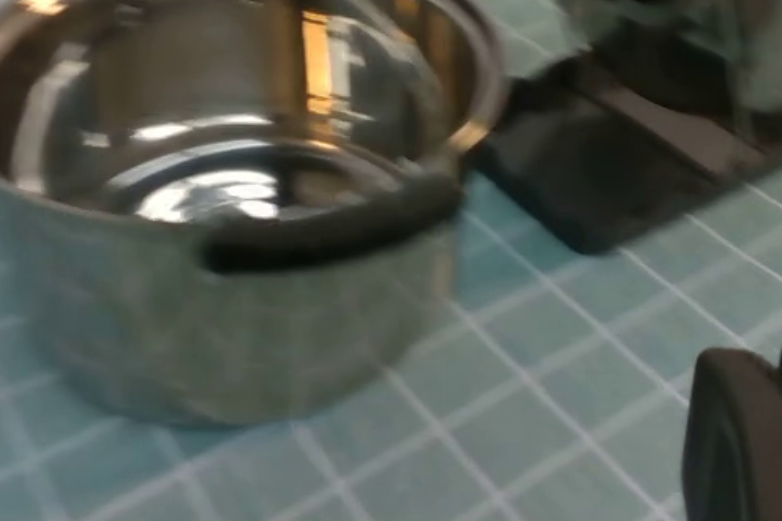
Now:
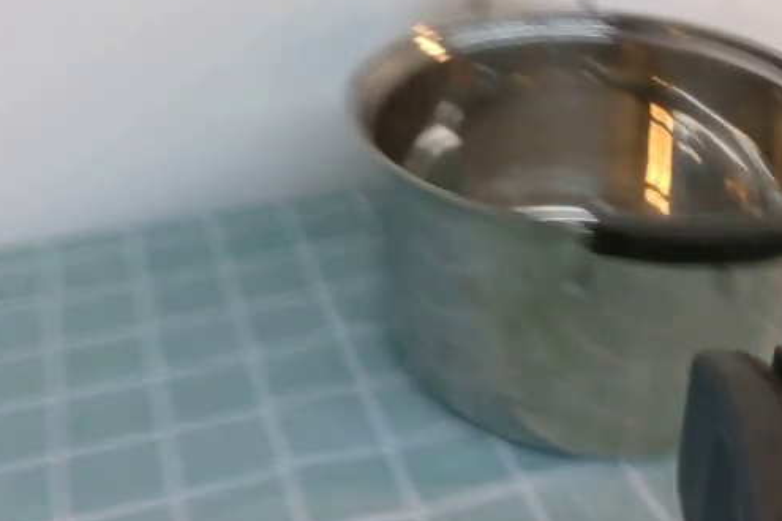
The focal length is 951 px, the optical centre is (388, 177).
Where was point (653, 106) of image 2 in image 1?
[308, 15]
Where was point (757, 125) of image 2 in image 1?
[416, 31]
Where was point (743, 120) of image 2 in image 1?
[402, 26]
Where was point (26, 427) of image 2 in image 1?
out of view
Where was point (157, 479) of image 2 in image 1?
out of view
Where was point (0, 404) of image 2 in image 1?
out of view
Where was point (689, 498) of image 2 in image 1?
on the gripper
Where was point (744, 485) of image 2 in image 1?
on the gripper
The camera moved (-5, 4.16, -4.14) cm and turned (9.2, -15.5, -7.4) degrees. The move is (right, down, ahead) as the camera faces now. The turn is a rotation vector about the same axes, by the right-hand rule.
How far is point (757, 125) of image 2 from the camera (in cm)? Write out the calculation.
Same point in image 1: (416, 31)
Lens distortion: small
With the camera's turn undone = (416, 31) rotated by (-9.2, 15.5, 7.4) degrees = (690, 204)
Disparity in y = 204 - 125 = 79 px
Pixels from centre = 204 - 177 = 27 px
Depth = (focal length × move down - pixels from centre × move ahead) / disparity = (951 × 4.16 - 27 × (-4.14)) / 79 = (3956.16 - (-111.78)) / 79 = 4067.94 / 79 = 51.5 cm
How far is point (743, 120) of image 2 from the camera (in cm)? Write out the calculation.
Same point in image 1: (402, 26)
Lens distortion: small
With the camera's turn undone = (402, 26) rotated by (-9.2, 15.5, 7.4) degrees = (675, 198)
Disparity in y = 198 - 120 = 78 px
Pixels from centre = 198 - 177 = 21 px
Depth = (focal length × move down - pixels from centre × move ahead) / disparity = (951 × 4.16 - 21 × (-4.14)) / 78 = (3956.16 - (-86.94)) / 78 = 4043.1 / 78 = 51.8 cm
